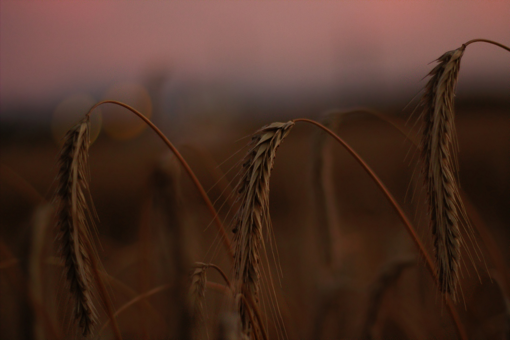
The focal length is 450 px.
Input: 2.5 cm wide hole, the wheat grain husk seen at (441, 166) pass or not
Output: Yes.
Input: 2.3 cm wide hole, the small wheat ear in foreground seen at (75, 222) pass or not
Output: Yes.
Input: How long is the small wheat ear in foreground seen at (75, 222) physically? Measure in centimetres. Leave out the unit.
Output: 8.6
Input: How long is the wheat grain husk seen at (441, 166), as best you can tell? Measure in centimetres. Leave out the unit.
Output: 9.4
